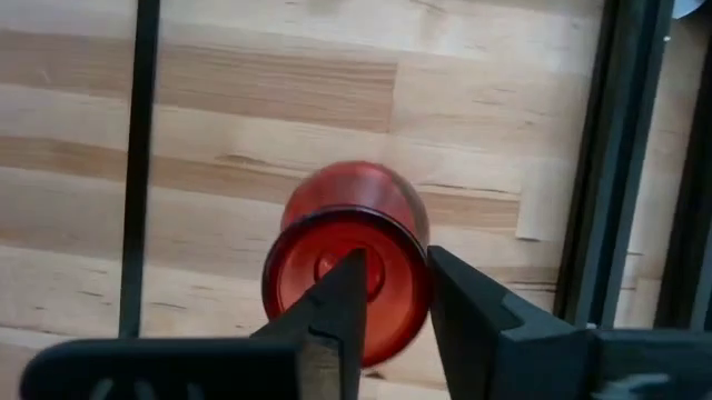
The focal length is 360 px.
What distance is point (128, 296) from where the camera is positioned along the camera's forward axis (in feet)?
0.649

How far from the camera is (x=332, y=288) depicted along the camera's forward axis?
76 mm

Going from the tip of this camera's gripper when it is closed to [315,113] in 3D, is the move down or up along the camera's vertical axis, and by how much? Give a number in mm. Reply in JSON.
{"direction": "up", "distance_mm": 64}

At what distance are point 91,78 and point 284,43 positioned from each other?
0.345ft

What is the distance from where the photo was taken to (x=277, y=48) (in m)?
0.187

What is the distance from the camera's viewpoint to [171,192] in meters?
0.194

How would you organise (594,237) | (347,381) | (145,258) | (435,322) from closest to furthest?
(347,381)
(435,322)
(594,237)
(145,258)

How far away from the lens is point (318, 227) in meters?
0.095

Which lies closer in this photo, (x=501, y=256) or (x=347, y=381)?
(x=347, y=381)

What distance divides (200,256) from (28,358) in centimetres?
11.6

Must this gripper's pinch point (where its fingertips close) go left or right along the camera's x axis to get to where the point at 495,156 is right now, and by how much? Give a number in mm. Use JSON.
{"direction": "right", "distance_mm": 59}

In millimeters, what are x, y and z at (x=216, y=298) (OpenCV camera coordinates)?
(-80, 54, 197)

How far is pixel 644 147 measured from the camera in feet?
0.561

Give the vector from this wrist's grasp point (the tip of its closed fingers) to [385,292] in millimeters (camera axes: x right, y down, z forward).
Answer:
(-4, 6, -13)

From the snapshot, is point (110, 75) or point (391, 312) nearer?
point (391, 312)

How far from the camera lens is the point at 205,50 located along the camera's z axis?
0.618 ft

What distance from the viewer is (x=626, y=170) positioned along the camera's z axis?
17.2 cm

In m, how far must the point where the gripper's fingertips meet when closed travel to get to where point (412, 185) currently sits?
0.087

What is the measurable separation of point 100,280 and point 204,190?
0.078 meters

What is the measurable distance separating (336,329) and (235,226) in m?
0.148

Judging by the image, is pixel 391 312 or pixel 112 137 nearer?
pixel 391 312

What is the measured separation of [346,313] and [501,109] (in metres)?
0.157

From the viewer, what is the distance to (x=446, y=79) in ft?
0.611

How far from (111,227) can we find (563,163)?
0.802 ft

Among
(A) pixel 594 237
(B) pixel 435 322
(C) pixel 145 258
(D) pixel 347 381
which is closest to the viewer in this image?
(D) pixel 347 381

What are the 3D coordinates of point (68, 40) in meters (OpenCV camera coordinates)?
(-0.156, -0.085, 0.190)

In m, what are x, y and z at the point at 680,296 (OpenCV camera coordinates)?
(0.163, 0.049, 0.183)
